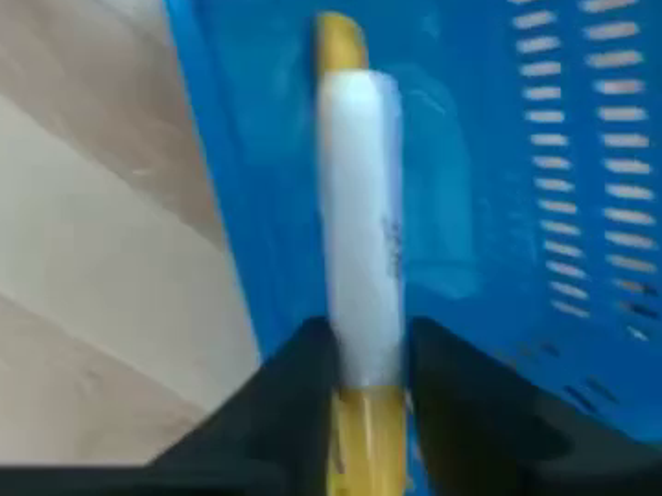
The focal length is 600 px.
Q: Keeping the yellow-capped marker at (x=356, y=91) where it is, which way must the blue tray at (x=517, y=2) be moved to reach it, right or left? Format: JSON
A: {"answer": "left"}
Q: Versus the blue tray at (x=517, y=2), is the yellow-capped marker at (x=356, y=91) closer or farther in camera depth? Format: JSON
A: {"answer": "closer"}
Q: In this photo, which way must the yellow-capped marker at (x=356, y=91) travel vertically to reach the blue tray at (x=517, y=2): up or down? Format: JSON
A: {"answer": "up"}
